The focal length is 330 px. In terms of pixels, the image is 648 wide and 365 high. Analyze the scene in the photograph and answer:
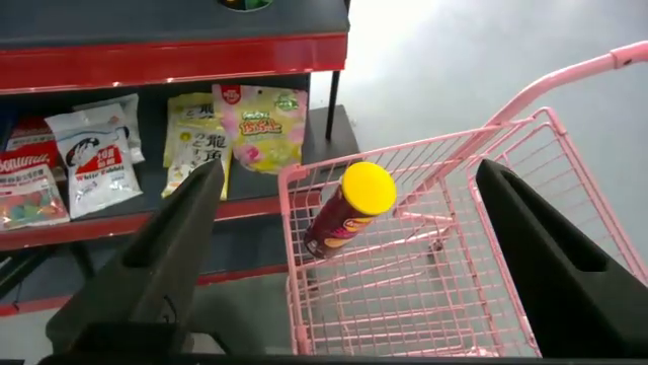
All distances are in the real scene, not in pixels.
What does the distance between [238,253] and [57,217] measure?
0.483 metres

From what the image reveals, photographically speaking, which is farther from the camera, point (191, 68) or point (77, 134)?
point (77, 134)

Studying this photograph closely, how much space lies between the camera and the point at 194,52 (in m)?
0.328

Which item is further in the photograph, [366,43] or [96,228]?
[366,43]

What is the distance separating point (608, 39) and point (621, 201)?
1.048 meters

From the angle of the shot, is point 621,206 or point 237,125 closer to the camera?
point 237,125

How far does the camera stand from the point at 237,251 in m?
1.030

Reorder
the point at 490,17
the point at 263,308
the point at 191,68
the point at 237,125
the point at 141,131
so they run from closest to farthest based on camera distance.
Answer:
the point at 191,68 < the point at 237,125 < the point at 141,131 < the point at 263,308 < the point at 490,17

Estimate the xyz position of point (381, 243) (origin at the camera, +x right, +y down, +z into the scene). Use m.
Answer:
(0.200, 0.198, 1.096)

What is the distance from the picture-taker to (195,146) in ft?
2.343

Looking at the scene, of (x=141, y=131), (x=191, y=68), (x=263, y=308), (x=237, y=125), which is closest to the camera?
(x=191, y=68)

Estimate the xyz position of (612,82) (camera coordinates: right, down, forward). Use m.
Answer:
(1.481, -0.515, 1.672)

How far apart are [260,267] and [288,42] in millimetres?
808

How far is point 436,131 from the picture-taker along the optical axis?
149.0 centimetres

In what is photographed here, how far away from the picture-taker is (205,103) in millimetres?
774

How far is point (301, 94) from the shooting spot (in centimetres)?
59.1

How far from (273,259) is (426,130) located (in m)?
0.911

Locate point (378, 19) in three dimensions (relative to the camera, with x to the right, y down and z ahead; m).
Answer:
(0.310, -0.882, 1.775)

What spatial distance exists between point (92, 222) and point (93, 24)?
0.478 metres

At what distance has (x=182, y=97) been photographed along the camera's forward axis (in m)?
0.781

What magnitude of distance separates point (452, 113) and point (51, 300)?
1656 millimetres

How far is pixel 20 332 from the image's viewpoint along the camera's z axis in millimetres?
1026

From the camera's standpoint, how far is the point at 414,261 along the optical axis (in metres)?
1.181
